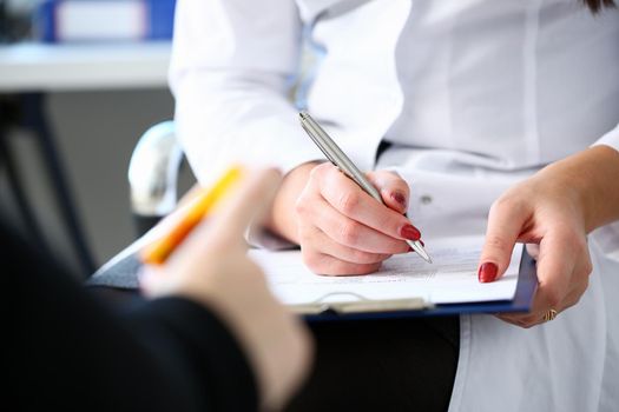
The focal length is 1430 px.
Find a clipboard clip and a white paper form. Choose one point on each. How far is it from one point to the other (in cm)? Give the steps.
Clipboard clip: pixel (357, 305), depth ≈ 81.8 cm
White paper form: pixel (393, 277), depth ≈ 94.3 cm
Gap in the image plane ≈ 2.9 cm
Depth gap = 94.3 - 81.8 = 12.5 cm
Distance = sqrt(gap in the image plane^2 + depth gap^2) = sqrt(2.9^2 + 12.5^2) = 12.8 cm
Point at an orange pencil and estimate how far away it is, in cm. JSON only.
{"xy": [190, 219], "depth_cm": 70.7}
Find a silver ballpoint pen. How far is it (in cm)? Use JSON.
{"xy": [348, 167], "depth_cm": 96.2}
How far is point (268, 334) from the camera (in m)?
0.65
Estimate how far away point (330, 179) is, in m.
0.98
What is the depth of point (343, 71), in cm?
117.5
